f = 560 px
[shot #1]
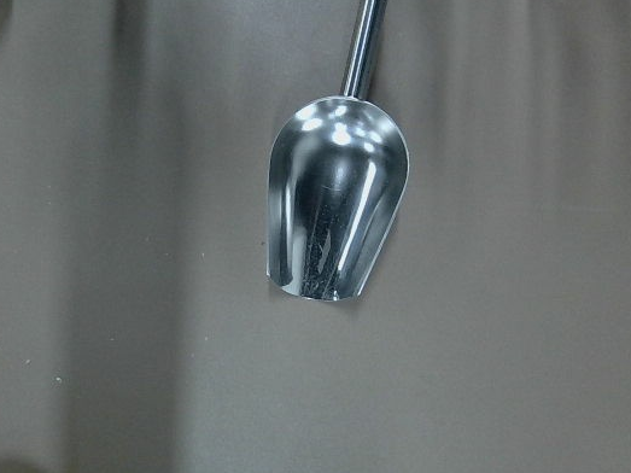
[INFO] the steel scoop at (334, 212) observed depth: 0.407 m
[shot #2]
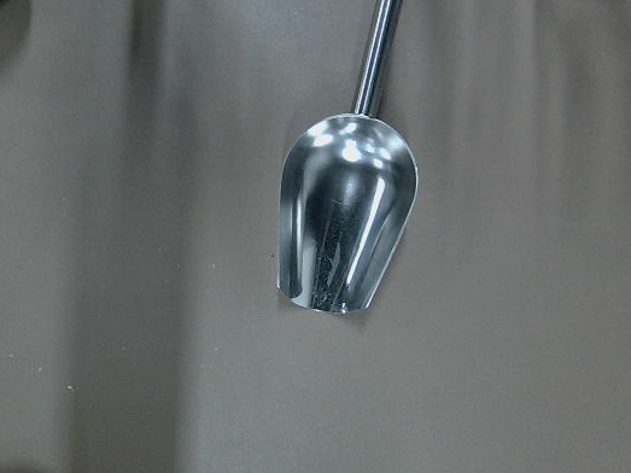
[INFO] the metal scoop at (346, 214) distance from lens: 0.415 m
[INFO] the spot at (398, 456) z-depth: 0.436 m
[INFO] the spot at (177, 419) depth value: 0.424 m
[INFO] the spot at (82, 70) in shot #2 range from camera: 0.427 m
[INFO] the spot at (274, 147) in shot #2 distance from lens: 0.437 m
